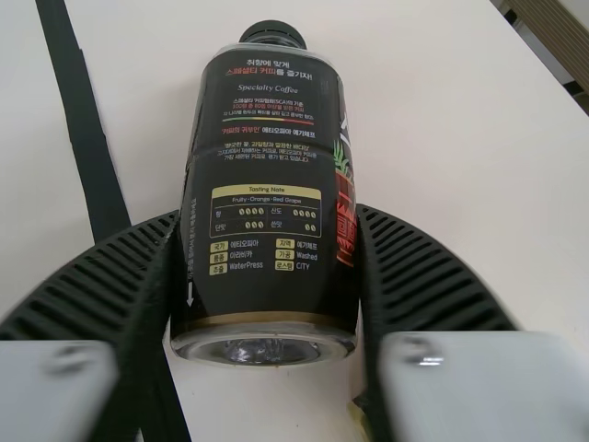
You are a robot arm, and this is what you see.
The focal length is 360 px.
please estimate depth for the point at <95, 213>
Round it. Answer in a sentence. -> The distance between the lens and the point at <95, 213> is 0.20 m.
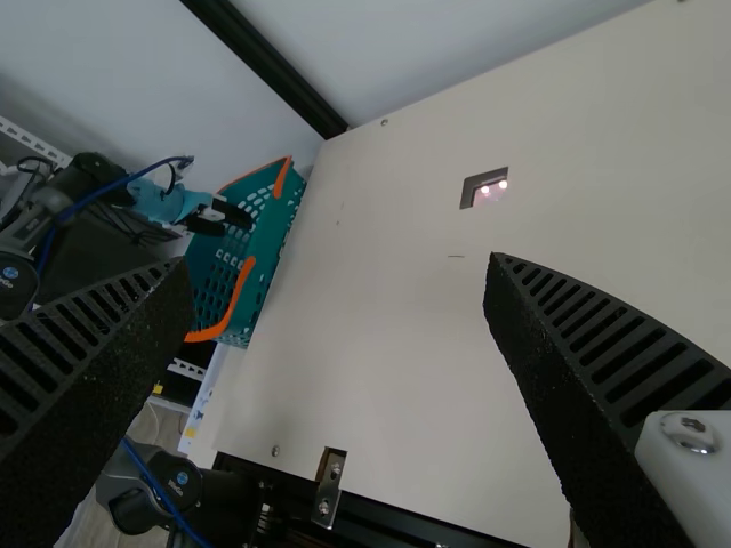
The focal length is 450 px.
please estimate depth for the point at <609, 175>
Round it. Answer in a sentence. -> The distance between the lens and the point at <609, 175> is 0.46 m.
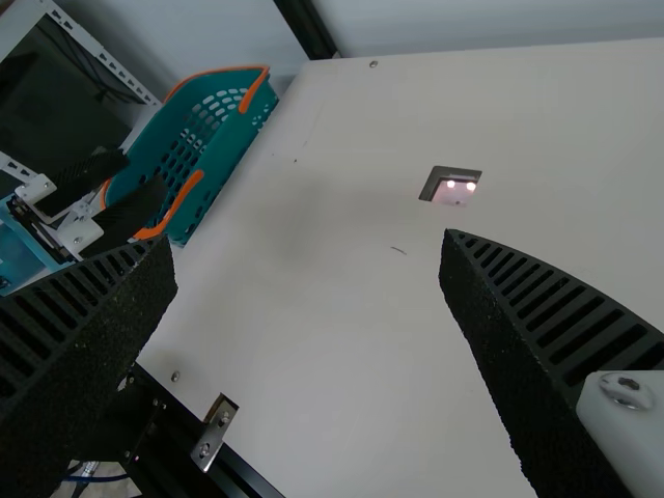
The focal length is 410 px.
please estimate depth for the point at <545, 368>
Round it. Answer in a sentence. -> The distance between the lens and the point at <545, 368> is 0.07 m.
